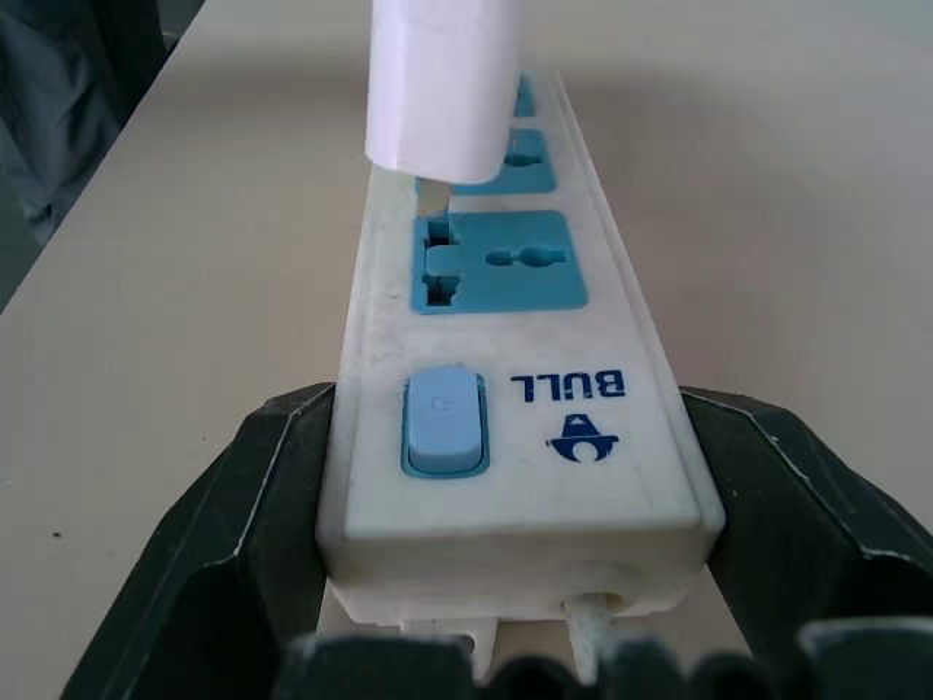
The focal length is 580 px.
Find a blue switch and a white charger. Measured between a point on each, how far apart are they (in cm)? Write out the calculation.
Blue switch: at (440, 420), depth ≈ 8.0 cm
White charger: at (440, 82), depth ≈ 8.7 cm
Gap in the image plane ≈ 5.1 cm
Depth gap = 8.7 - 8.0 = 0.7 cm
Total distance = sqrt(gap in the image plane^2 + depth gap^2) = sqrt(5.1^2 + 0.7^2) = 5.1 cm
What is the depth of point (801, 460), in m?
0.066
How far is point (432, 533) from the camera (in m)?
0.073
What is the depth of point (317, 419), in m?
0.082
